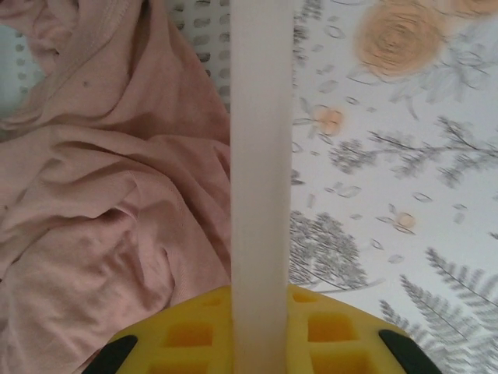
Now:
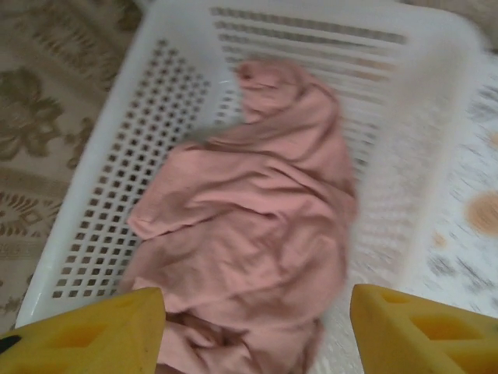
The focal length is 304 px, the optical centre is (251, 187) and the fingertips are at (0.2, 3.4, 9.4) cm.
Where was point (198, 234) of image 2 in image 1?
[9, 289]
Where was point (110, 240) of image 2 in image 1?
out of view
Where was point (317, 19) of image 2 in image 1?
out of view
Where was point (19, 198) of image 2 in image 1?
out of view
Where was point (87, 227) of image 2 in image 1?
out of view
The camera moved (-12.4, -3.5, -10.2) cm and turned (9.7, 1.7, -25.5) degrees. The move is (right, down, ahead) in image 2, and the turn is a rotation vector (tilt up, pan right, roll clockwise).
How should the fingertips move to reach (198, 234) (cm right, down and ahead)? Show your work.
Same point in image 1: (9, 289)
Lens distortion: small
Corrected for the turn = (9, 289) rotated by (-9.7, -1.7, 25.5) degrees = (-50, 223)
Disparity in x = -50 - 198 = -248 px
Pixels from centre = -50 - 251 = -301 px
Depth = (focal length * move right - pixels from centre * move ahead) / disparity = (304 * (-12.4) - (-301) * (-10.2)) / (-248) = (-3769.6 - 3070.2) / (-248) = -6839.8 / (-248) = 27.6 cm
Right of the camera = (x - centre x) * depth / focal length = (198 - 251) * 27.6 / 304 = -4.8 cm
Down from the camera = (y - centre y) * depth / focal length = (234 - 187) * 27.6 / 304 = 4.3 cm
From the fingertips = (right, down, depth) - fingertips = (-4.8, 4.3, 27.6) - (0.2, 3.4, 9.4) = (-5.0, 0.9, 18.2) cm
Between the fingers? no
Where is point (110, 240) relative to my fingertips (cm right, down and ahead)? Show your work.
Same point in image 1: out of view, so can't triangulate
Depth by eye ~ 28.6 cm
Right of the camera = (x - centre x) * depth / focal length = (110 - 251) * 28.6 / 304 = -13.3 cm
Down from the camera = (y - centre y) * depth / focal length = (240 - 187) * 28.6 / 304 = 5.0 cm
From the fingertips = (right, down, depth) - fingertips = (-13.3, 5.0, 28.6) - (0.2, 3.4, 9.4) = (-13.5, 1.6, 19.2) cm
Between the fingers? no
